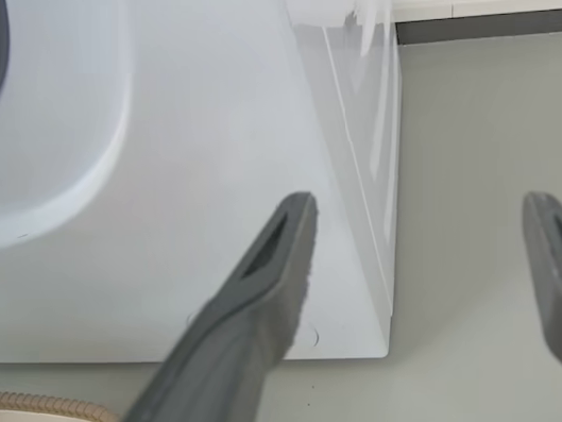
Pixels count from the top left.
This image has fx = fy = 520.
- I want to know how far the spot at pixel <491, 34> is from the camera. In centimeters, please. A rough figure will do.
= 83
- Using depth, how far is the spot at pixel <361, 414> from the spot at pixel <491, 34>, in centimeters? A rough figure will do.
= 65
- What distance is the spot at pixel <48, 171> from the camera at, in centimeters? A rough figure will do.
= 39
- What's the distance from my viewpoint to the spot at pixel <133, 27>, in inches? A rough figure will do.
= 10
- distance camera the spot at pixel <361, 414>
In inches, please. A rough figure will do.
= 20
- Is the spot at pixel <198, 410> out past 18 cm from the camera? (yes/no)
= No
